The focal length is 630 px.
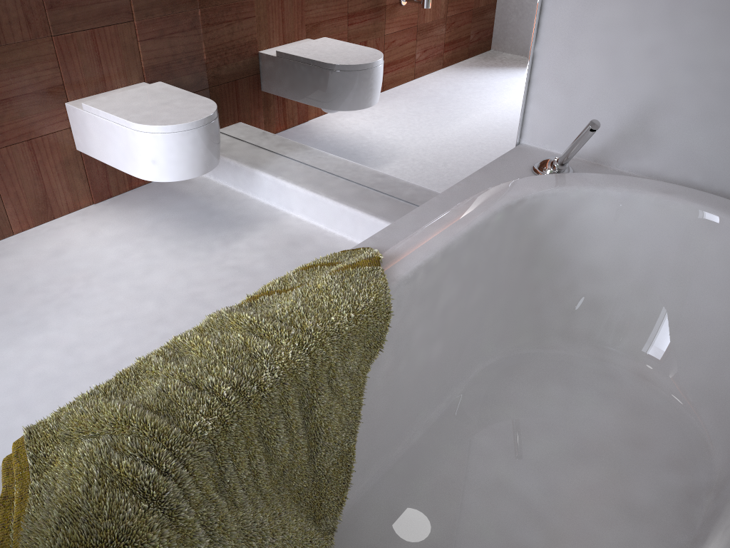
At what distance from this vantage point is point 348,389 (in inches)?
44.5

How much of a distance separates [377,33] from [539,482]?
1436mm

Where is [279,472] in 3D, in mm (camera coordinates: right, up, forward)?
(-138, -319, 1018)

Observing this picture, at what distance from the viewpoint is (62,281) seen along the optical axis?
2.04 m

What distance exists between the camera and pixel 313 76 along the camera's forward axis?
7.50ft

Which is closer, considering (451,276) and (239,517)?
(239,517)

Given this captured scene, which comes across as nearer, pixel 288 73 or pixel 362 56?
pixel 362 56

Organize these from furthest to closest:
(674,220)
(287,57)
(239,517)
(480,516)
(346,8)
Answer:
(287,57)
(346,8)
(674,220)
(480,516)
(239,517)

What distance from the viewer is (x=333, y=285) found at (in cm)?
115

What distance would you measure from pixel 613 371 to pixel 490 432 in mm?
405

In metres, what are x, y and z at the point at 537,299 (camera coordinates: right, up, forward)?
(0.46, -0.07, 1.67)

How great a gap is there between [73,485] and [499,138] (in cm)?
152

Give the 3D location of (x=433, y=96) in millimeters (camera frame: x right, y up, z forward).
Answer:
(217, 559, 1996)

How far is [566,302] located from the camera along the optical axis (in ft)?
5.52

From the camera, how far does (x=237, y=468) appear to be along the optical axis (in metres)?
0.92

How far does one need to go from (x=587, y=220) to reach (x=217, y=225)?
1344mm

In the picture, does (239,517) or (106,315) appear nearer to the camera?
(239,517)

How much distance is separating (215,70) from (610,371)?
1.94 meters

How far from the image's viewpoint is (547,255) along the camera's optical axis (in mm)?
1638

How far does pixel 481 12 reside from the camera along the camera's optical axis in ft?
5.83

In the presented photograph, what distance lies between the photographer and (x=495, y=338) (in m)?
1.65

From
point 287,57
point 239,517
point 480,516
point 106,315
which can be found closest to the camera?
point 239,517

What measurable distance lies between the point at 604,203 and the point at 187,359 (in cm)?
111
